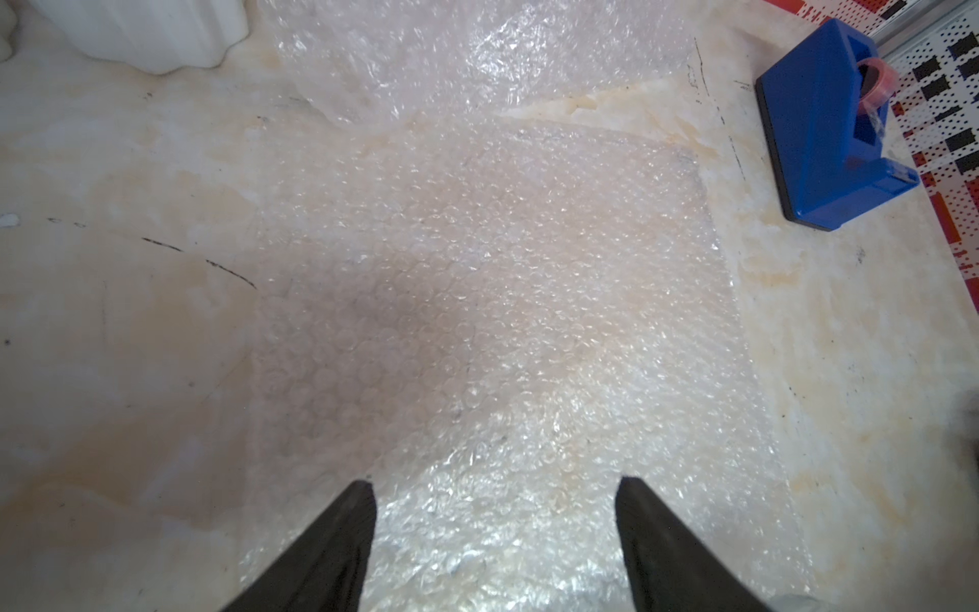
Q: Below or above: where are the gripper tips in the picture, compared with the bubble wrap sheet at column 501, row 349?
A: Below.
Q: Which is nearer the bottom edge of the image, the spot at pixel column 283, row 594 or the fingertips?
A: The spot at pixel column 283, row 594.
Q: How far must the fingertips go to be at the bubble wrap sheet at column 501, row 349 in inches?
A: 3.6 inches.
